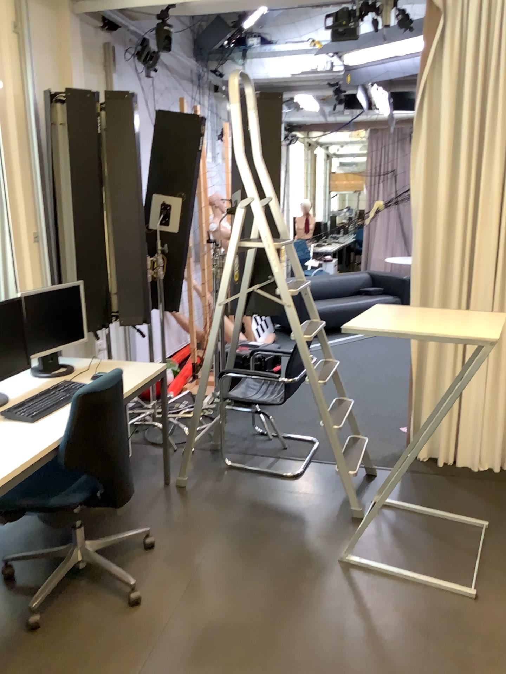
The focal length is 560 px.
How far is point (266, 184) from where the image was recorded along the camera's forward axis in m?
2.98

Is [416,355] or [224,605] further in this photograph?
[416,355]

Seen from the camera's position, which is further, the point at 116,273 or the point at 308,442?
the point at 308,442

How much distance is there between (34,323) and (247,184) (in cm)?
132

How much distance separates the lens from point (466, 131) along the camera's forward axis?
9.97 ft

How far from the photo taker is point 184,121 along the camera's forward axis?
3693mm

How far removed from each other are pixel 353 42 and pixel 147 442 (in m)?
2.93

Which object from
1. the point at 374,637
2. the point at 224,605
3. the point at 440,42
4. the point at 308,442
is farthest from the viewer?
the point at 308,442

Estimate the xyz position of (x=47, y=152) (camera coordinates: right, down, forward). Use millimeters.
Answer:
(-1201, -1040, 3291)

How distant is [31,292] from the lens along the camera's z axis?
9.75 ft

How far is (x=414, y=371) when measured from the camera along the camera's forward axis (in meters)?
3.47

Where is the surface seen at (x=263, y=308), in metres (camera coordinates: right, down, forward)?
(0.07, -0.13, 3.50)

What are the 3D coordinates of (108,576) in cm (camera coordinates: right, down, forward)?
(-62, 107, 243)

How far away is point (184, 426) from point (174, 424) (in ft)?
0.58

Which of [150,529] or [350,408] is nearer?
[150,529]

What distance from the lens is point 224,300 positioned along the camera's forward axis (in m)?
3.06

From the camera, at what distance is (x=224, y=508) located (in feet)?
9.88

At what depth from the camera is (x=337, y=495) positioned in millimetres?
3135

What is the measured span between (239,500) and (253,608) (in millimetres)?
853

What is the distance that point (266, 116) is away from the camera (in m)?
3.30

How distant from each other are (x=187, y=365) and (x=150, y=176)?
1.70 m

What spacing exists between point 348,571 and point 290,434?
1541mm

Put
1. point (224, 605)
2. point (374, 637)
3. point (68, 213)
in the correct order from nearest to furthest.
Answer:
point (374, 637) < point (224, 605) < point (68, 213)
